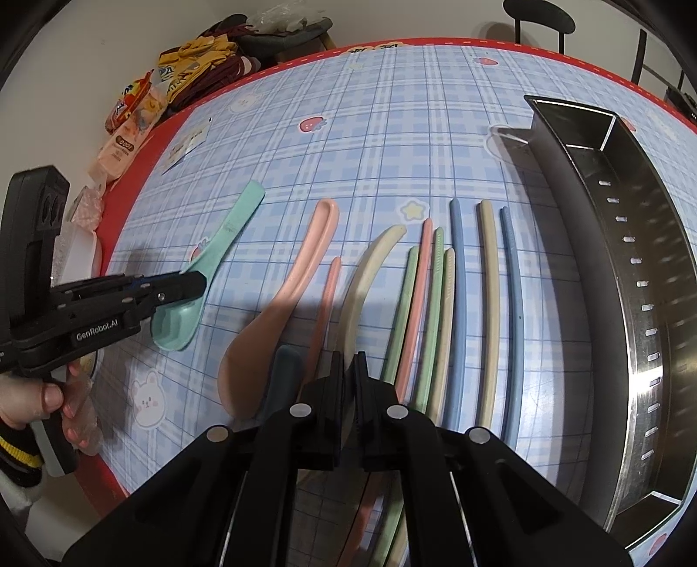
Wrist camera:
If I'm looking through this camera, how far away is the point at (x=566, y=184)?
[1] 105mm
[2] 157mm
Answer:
1
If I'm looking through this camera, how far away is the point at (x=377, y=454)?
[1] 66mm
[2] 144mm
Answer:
1
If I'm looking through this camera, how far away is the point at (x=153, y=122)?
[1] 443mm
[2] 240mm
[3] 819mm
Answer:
1
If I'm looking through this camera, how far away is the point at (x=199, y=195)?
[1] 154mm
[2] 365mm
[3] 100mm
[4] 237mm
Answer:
4
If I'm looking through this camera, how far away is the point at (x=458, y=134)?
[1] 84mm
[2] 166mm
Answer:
2
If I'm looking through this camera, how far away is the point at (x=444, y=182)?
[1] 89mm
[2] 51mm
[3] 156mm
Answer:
3
